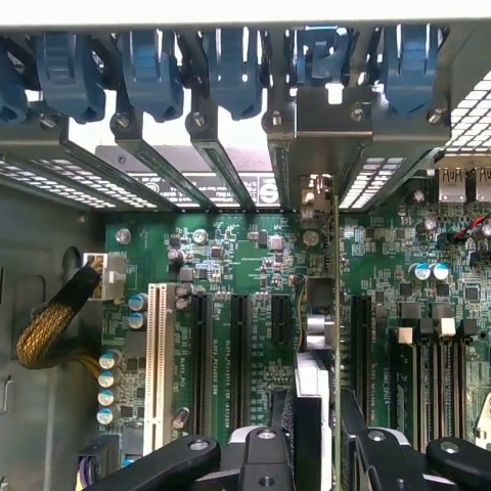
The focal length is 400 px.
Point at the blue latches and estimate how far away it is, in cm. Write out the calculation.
Position in the image: (149, 73)
Opposite edges: (125, 80), (177, 71)
Apparent size = sqrt((177 - 125)^2 + (80 - 71)^2) = 53 px
Actual size: about 1.2 cm
Depth = focal length * actual size / apparent size = 400 * 1.2 / 53 = 9.1 cm
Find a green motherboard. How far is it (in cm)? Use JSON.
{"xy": [240, 246], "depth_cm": 21.5}
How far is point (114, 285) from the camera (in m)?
0.201
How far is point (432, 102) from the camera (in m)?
0.102
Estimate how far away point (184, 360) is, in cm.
21.0
